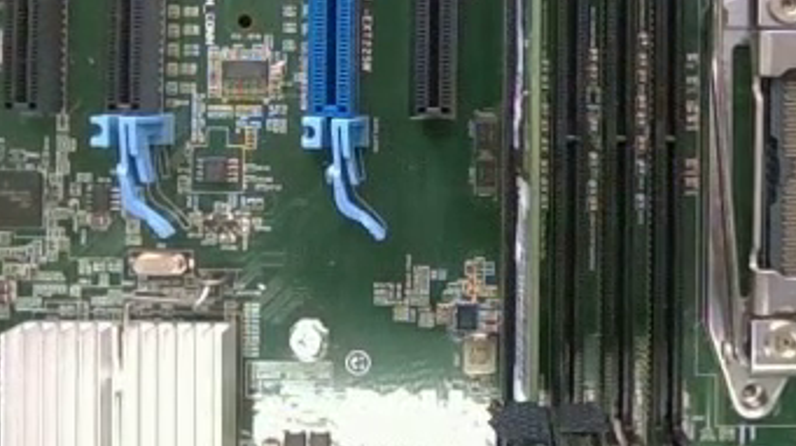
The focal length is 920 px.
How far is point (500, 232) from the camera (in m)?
0.195
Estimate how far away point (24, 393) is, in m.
0.180
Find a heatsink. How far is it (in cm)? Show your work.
Position in the image: (117, 412)
Edge pixels: (1, 435), (234, 435)
Span in pixels = 234 - 1 = 233 px
True span ~ 4.5 cm
Depth = focal length * true span / span in pixels = 920 * 4.5 / 233 = 17.8 cm
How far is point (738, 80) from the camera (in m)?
0.195
